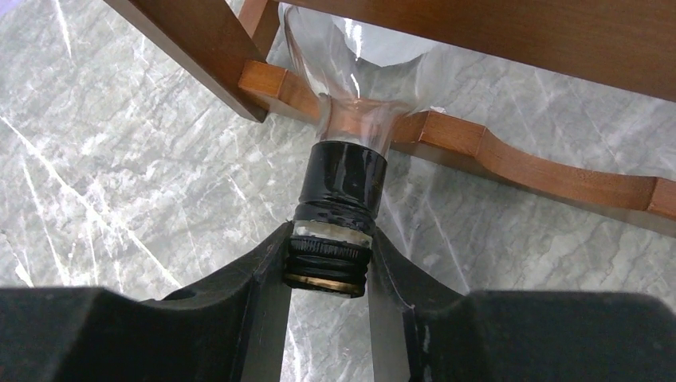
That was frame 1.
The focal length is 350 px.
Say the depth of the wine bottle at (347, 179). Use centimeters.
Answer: 11.5 cm.
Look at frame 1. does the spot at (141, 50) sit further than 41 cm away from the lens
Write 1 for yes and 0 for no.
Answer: 0
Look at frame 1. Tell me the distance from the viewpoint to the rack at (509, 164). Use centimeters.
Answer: 16.2 cm.
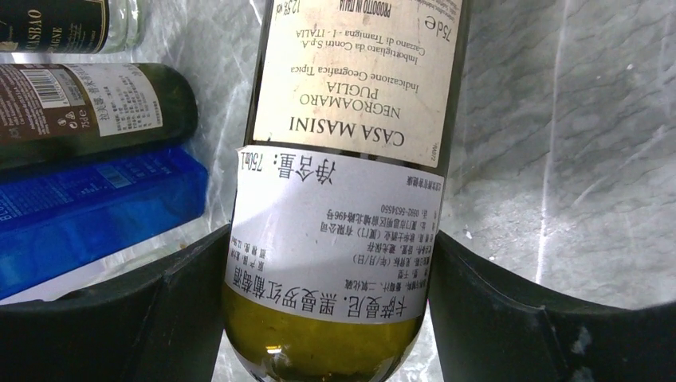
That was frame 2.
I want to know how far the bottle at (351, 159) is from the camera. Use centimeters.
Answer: 9.5 cm.
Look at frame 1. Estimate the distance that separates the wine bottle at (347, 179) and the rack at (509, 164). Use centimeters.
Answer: 9.0 cm.
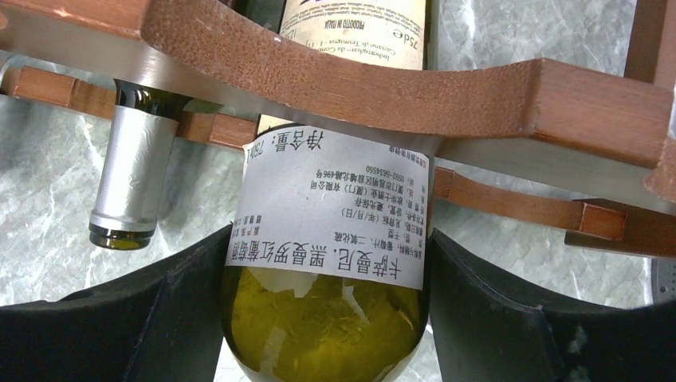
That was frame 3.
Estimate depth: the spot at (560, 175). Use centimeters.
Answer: 7.8 cm.
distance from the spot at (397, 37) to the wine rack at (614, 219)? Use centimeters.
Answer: 14.0 cm.
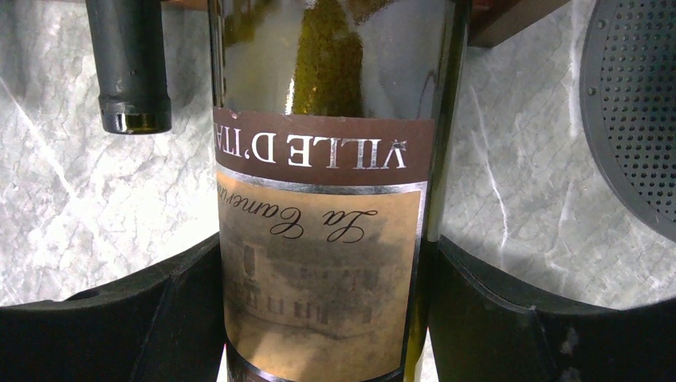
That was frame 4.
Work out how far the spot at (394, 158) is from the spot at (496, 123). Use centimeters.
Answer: 12.0 cm.
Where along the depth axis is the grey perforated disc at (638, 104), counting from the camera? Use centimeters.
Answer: 16.3 cm.
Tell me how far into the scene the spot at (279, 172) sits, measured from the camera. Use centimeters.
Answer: 7.8 cm.
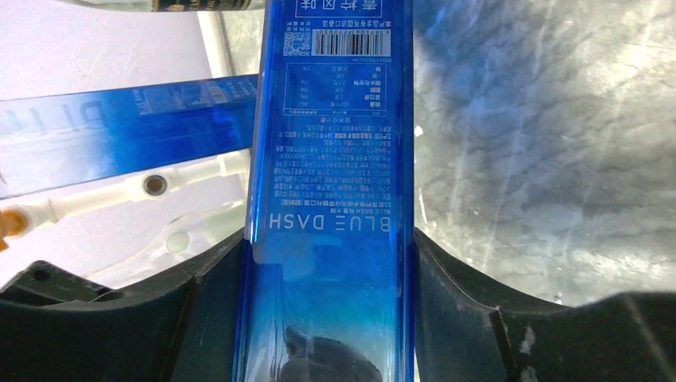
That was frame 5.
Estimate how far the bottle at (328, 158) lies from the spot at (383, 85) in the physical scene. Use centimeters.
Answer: 3.5 cm.
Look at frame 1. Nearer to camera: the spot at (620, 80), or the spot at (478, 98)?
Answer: The spot at (620, 80).
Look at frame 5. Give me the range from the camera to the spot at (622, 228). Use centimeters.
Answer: 13.3 cm.
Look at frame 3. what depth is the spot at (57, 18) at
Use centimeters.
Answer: 6.1 cm.
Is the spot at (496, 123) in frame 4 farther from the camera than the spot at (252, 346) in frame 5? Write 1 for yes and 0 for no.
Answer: 1
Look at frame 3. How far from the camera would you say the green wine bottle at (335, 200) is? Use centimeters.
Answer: 10.0 cm.
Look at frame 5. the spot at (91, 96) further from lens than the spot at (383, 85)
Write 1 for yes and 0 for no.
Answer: 1
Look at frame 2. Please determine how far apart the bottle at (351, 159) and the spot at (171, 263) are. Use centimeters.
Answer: 5.9 cm.
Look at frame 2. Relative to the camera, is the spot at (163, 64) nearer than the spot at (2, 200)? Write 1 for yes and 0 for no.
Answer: 0
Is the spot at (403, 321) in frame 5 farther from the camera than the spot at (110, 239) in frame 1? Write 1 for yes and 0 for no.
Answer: 0
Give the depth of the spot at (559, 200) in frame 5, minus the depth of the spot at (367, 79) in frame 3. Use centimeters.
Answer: 7.2 cm.
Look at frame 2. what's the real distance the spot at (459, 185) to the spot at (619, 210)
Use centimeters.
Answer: 7.2 cm.
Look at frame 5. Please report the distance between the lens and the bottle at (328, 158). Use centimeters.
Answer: 12.3 cm.
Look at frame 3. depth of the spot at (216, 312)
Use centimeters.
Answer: 11.5 cm.
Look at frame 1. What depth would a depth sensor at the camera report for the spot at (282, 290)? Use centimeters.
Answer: 11.7 cm.
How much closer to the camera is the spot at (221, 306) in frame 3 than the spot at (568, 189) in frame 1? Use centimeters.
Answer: 5.0 cm.
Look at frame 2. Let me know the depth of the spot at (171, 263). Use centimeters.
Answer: 9.8 cm.
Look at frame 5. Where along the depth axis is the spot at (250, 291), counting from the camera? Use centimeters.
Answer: 11.4 cm.
